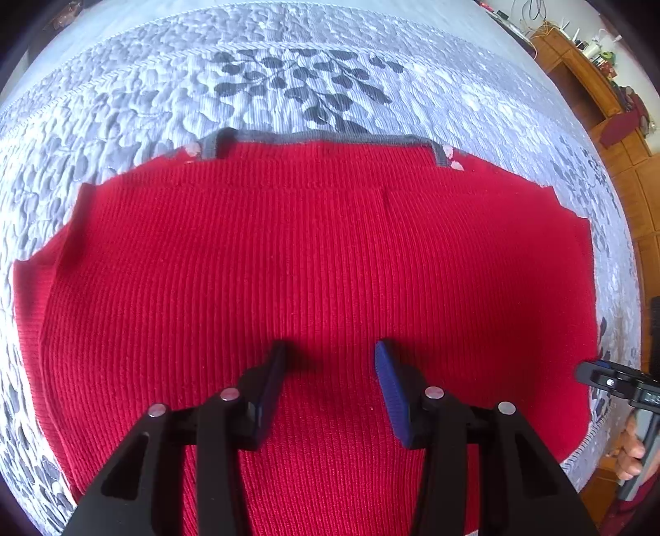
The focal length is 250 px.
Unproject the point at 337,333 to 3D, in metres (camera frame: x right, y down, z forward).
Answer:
(0.004, 0.025, 0.117)

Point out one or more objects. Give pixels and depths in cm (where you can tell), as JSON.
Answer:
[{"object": "red ribbed knit sweater", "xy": [314, 264], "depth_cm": 12.3}, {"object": "grey neckband", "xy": [322, 138], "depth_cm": 14.8}, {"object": "quilted bedspread", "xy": [289, 62]}, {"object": "wooden cabinet", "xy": [586, 70]}]

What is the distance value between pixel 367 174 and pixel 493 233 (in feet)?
0.314

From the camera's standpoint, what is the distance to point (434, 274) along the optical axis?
12.9 centimetres

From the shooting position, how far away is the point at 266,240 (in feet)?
0.406

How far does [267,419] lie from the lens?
2.92 inches

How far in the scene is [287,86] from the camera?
0.161 meters

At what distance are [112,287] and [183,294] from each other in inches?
1.92

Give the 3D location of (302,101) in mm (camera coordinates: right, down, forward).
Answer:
(-21, -138, 159)

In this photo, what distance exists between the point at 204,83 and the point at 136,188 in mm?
117

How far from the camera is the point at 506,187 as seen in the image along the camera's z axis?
0.163m

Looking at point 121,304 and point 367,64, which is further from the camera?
point 367,64

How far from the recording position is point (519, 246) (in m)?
0.147

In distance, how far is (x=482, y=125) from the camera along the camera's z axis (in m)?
0.187

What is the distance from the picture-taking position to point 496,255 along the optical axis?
0.460 feet

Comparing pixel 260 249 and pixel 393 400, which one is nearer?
pixel 393 400

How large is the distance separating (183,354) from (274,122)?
0.158 metres

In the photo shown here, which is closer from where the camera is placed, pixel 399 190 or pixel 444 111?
pixel 399 190
